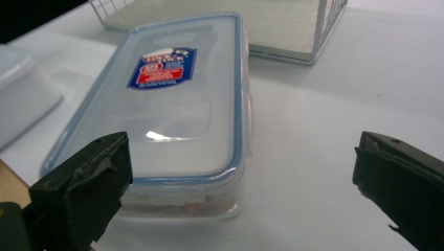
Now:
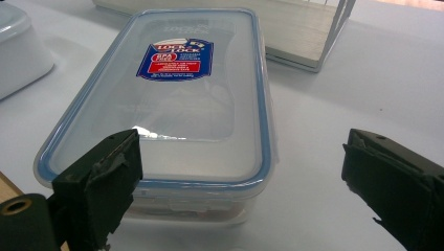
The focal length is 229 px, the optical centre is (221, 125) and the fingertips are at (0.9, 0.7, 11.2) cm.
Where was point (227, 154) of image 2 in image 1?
[203, 150]
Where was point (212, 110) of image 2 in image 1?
[191, 111]
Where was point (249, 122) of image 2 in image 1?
[225, 120]
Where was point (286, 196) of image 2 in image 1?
[278, 189]
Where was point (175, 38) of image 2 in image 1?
[162, 49]
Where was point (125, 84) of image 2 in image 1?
[116, 96]
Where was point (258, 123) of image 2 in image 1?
[232, 120]
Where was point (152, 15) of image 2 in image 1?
[145, 30]
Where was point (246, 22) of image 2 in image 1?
[230, 25]
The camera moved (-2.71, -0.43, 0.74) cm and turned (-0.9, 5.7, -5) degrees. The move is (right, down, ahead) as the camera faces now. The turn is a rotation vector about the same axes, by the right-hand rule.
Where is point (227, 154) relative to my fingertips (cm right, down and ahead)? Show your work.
In image 1: (203, 150)
Lens distortion: small
Without the rotation = (203, 150) rotated by (0.9, -5.7, 5) degrees = (178, 144)
Parallax in x = 178 - 227 = -49 px
Pixels from centre = 178 - 221 = -43 px
Depth = (focal length × move right - pixels from centre × move ahead) / parallax = (229 × (-2.71) - (-43) × 0.74) / (-49) = (-620.59 - (-31.82)) / (-49) = -588.77 / (-49) = 12.0 cm
Right of the camera = (x - centre x) × depth / focal length = (227 - 221) × 12.0 / 229 = 0.3 cm
Down from the camera = (y - centre y) × depth / focal length = (154 - 125) × 12.0 / 229 = 1.5 cm
Offset = (right, down, depth) - fingertips = (0.3, 1.5, 12.0) - (0.9, 0.7, 11.2) = (-0.6, 0.8, 0.8) cm
Would the fingertips close on that exact spot? maybe
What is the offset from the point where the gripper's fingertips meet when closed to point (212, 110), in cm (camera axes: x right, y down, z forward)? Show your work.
In image 1: (191, 111)
Lens distortion: small
Without the rotation = (191, 111) rotated by (0.9, -5.7, 5) degrees = (169, 103)
Parallax in x = 169 - 212 = -43 px
Pixels from centre = 169 - 221 = -52 px
Depth = (focal length × move right - pixels from centre × move ahead) / parallax = (229 × (-2.71) - (-52) × 0.74) / (-43) = (-620.59 - (-38.48)) / (-43) = -582.11 / (-43) = 13.5 cm
Right of the camera = (x - centre x) × depth / focal length = (212 - 221) × 13.5 / 229 = -0.5 cm
Down from the camera = (y - centre y) × depth / focal length = (110 - 125) × 13.5 / 229 = -0.9 cm
Offset = (right, down, depth) - fingertips = (-0.5, -0.9, 13.5) - (0.9, 0.7, 11.2) = (-1.4, -1.6, 2.3) cm
Would the fingertips close on that exact spot? no
